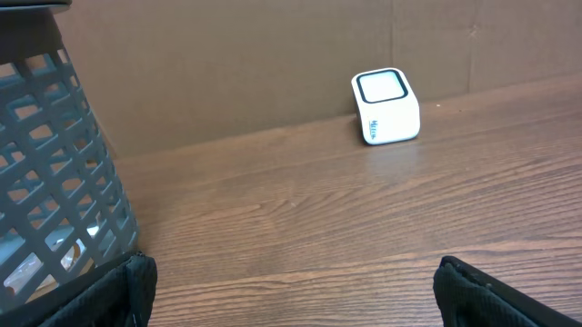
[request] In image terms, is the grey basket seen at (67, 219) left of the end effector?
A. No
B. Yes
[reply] B
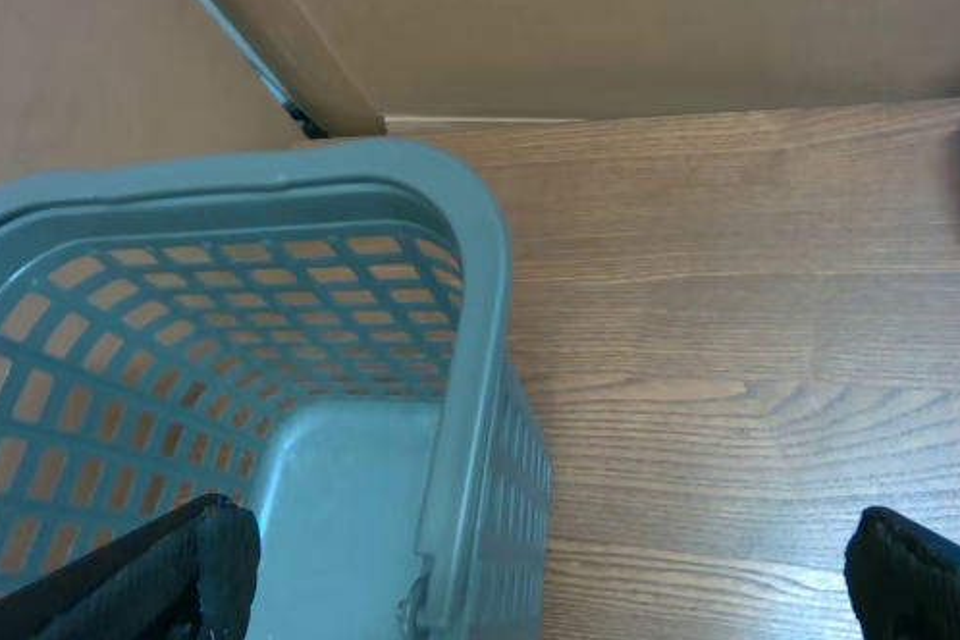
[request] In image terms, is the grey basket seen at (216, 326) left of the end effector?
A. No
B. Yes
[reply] B
